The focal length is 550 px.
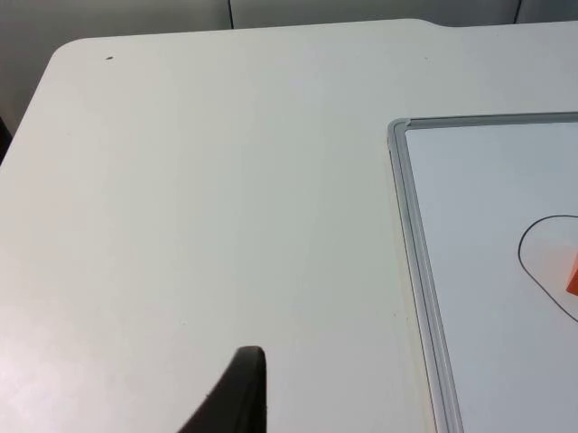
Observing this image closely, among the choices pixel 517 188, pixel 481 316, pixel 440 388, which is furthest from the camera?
pixel 517 188

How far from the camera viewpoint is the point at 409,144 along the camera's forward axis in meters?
0.564

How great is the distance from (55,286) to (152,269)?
8.1 centimetres

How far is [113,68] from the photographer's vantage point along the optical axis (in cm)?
69.9

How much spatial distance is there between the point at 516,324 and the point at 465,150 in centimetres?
20.0

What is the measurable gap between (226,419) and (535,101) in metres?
0.614

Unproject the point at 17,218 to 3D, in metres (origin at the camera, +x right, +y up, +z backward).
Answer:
(-0.259, 0.007, -0.528)

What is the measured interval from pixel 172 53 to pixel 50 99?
160 mm

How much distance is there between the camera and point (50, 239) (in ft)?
1.670

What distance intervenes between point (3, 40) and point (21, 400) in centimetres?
61.4

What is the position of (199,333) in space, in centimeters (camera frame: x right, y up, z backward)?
(-7.3, -8.4, -43.6)

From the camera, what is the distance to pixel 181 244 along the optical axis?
0.496m

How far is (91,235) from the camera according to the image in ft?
1.669

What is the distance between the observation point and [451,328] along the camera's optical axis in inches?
16.64

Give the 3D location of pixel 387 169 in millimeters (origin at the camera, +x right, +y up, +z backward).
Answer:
(95, 57, -548)

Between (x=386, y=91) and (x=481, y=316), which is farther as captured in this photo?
(x=386, y=91)

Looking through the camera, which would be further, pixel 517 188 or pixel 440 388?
pixel 517 188

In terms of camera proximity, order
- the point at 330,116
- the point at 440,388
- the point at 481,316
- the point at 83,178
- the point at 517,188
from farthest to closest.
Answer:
the point at 330,116, the point at 83,178, the point at 517,188, the point at 481,316, the point at 440,388

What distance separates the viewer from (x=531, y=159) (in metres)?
0.538

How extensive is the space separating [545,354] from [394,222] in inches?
6.48

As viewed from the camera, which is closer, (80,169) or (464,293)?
(464,293)

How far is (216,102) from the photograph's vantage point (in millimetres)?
638

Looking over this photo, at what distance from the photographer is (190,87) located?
661mm
